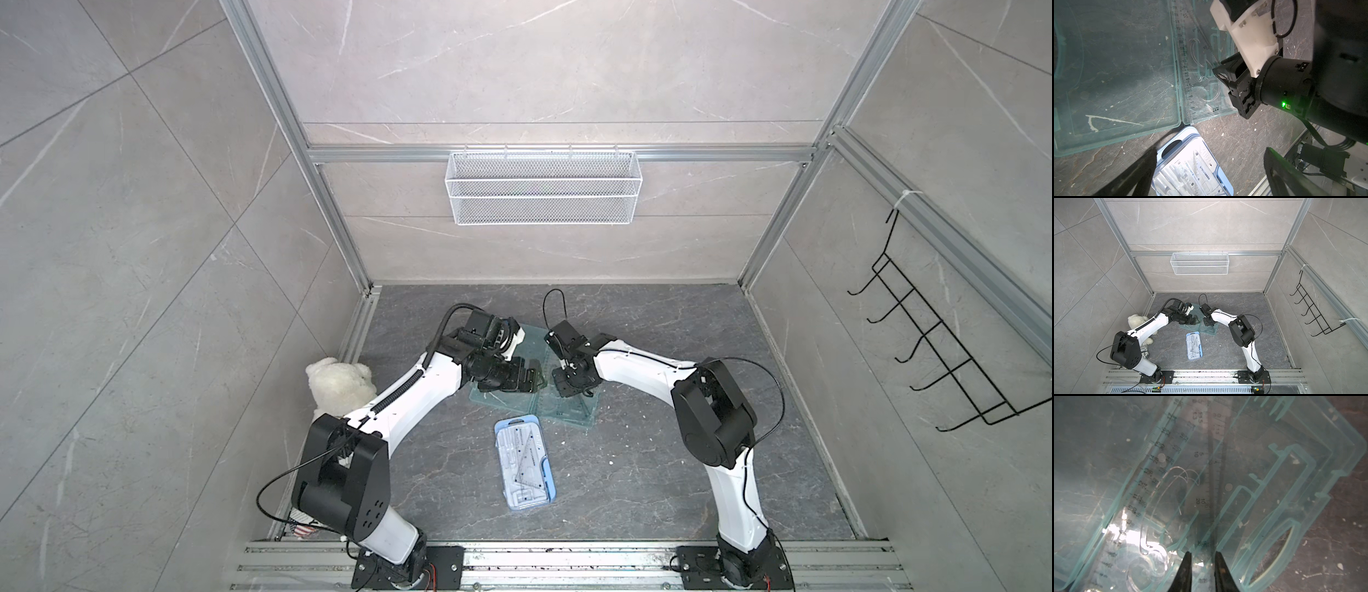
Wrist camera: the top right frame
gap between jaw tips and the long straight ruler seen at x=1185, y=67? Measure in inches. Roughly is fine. 6
